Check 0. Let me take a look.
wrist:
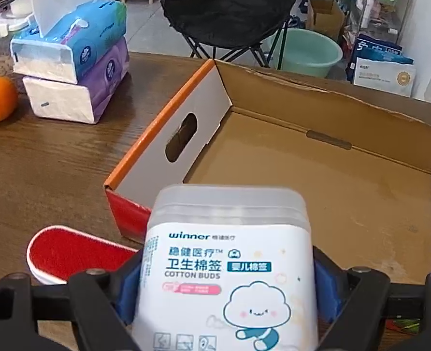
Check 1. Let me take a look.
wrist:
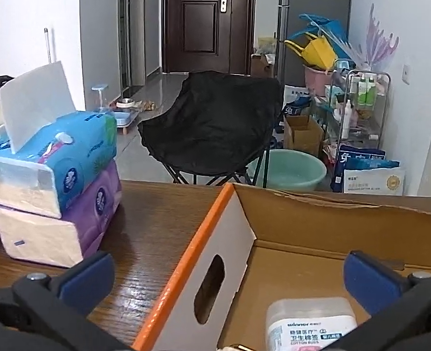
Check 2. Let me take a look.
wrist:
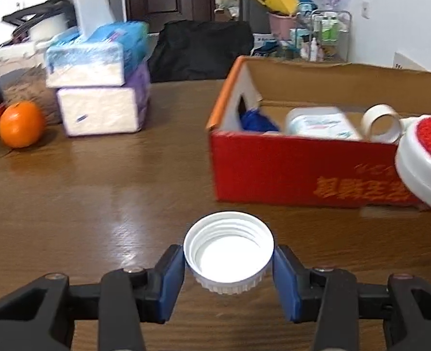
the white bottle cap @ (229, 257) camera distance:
6.1 inches.
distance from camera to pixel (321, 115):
14.1 inches.
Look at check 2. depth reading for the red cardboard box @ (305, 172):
11.3 inches.
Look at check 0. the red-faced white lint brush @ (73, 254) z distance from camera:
11.4 inches.
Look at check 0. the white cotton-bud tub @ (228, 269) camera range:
4.3 inches.
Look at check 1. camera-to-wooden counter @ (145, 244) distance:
14.8 inches.
